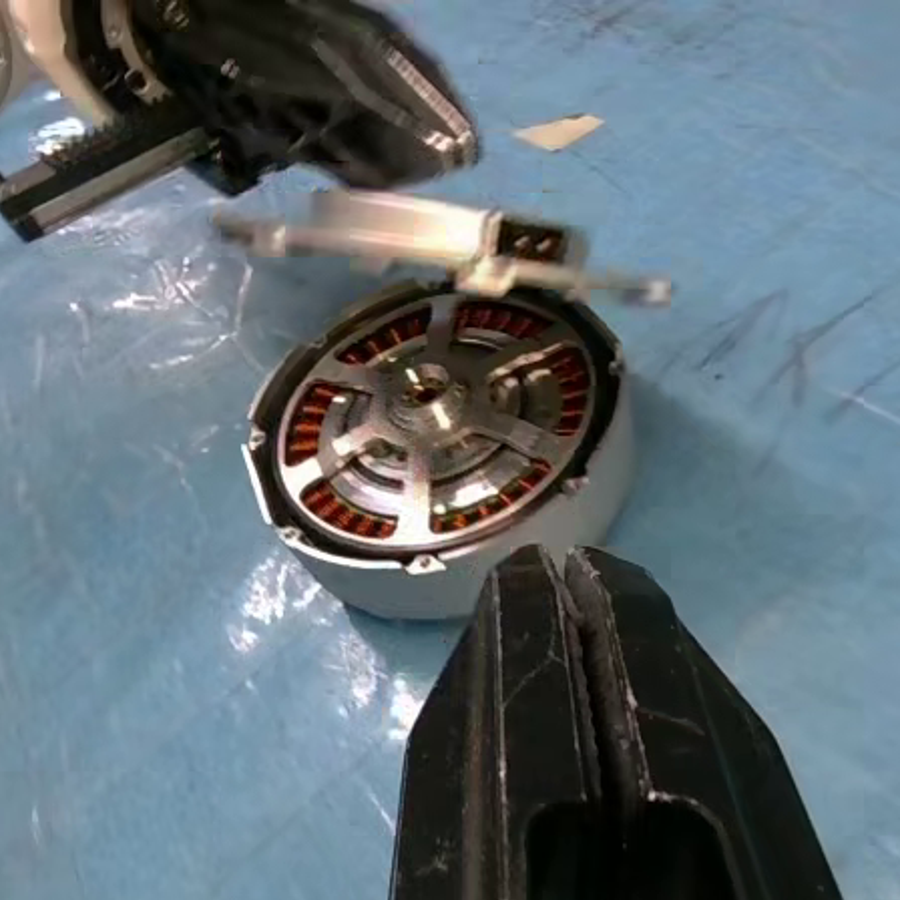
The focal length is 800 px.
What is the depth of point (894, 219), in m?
0.24
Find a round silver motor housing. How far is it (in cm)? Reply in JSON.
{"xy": [453, 430], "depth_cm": 18.2}
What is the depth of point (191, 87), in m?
0.17
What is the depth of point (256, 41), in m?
0.15
